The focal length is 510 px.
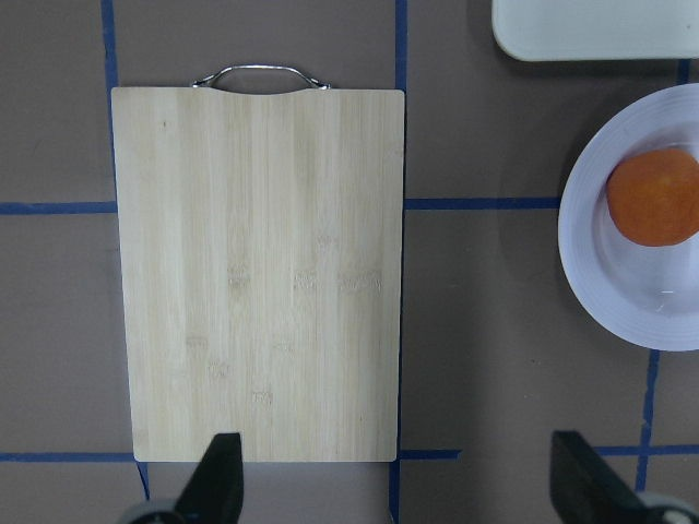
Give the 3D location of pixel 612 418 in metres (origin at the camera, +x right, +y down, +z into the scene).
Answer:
(0.243, 0.149, 0.476)

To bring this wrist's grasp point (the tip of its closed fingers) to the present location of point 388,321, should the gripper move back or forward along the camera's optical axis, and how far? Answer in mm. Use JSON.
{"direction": "forward", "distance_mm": 287}

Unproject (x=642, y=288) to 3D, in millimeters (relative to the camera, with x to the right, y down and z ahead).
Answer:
(253, 24, 442)

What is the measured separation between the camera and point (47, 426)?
468 mm

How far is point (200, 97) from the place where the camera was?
0.413 m

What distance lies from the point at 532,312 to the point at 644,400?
141mm

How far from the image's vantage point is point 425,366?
463mm

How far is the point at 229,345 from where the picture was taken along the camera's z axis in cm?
44.7

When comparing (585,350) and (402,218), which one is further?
(585,350)

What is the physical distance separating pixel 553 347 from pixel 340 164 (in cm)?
25.5

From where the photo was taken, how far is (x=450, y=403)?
1.541 feet

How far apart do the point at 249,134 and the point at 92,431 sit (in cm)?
31.1

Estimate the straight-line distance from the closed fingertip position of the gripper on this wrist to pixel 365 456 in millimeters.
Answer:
332

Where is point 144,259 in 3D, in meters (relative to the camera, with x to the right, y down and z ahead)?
(-0.180, -0.002, 0.433)

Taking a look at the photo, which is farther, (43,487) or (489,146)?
(43,487)

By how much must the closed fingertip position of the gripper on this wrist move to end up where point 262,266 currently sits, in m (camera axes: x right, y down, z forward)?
(-0.091, -0.053, 0.275)

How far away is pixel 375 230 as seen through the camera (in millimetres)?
433

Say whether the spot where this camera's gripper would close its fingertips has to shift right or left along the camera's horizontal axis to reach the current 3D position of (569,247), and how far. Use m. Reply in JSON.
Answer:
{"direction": "right", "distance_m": 0.166}

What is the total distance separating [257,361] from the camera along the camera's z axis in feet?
1.476

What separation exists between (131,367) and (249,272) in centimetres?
13.8

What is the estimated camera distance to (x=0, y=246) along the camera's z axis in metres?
0.438

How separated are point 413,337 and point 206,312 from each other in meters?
0.185

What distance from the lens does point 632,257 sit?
1.454ft

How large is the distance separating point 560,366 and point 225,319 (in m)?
0.308
